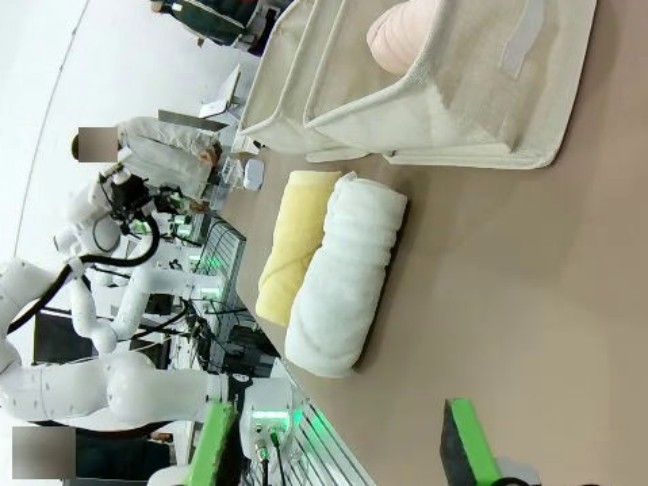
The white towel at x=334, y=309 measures 0.08 metres across.
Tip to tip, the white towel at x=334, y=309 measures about 0.20 metres.
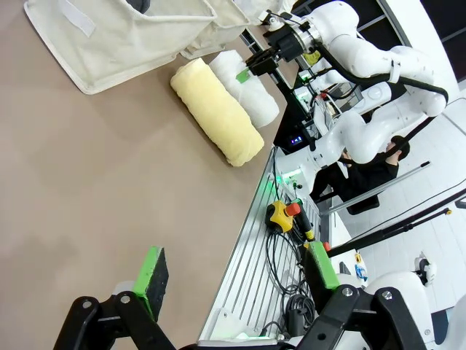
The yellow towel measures 0.08 metres across.
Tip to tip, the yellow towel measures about 0.21 metres.
